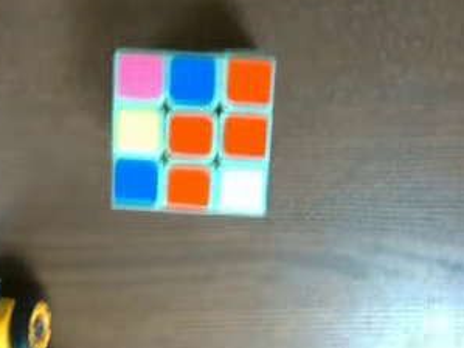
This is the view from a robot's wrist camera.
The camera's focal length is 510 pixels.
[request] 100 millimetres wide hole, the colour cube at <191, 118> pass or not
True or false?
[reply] true
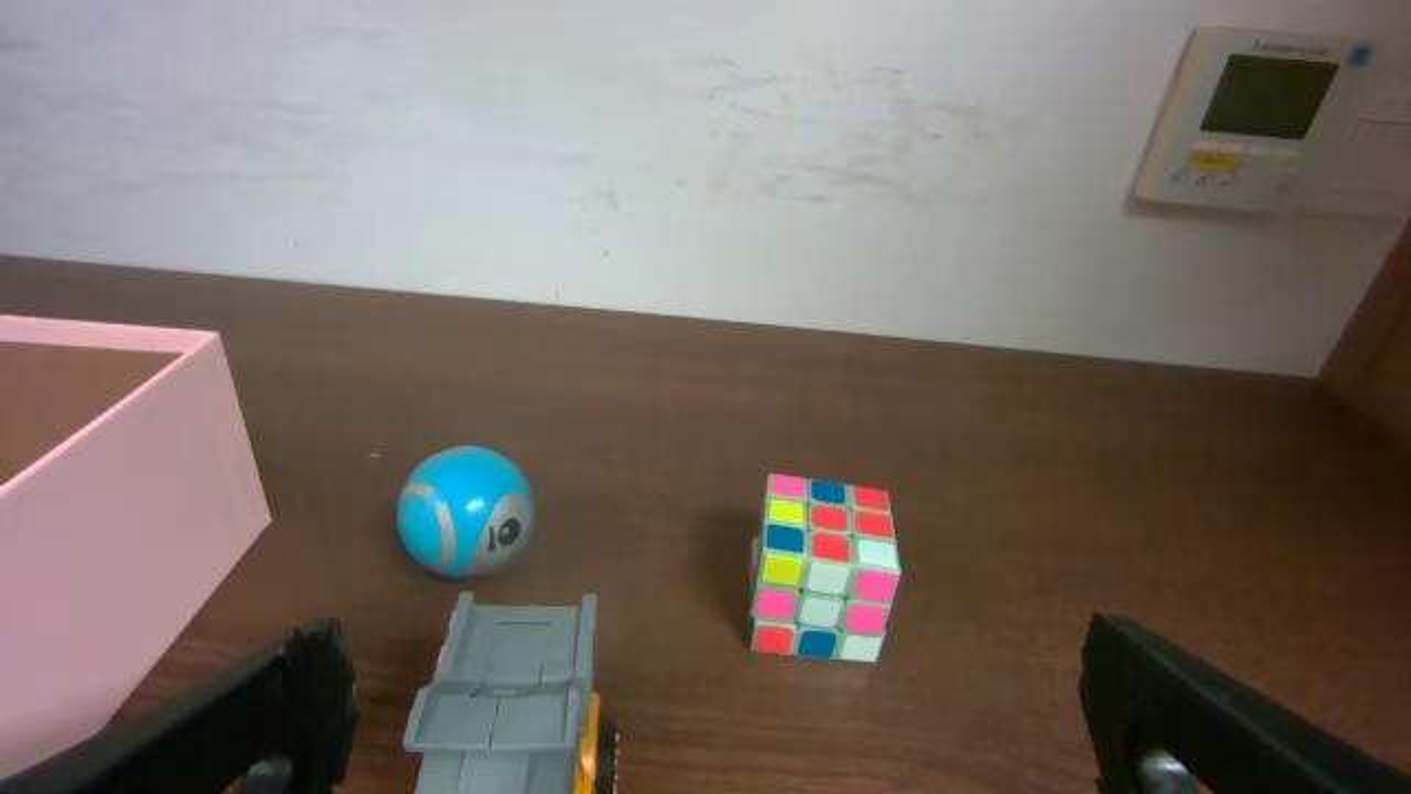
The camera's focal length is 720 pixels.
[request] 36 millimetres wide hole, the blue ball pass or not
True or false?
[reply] false
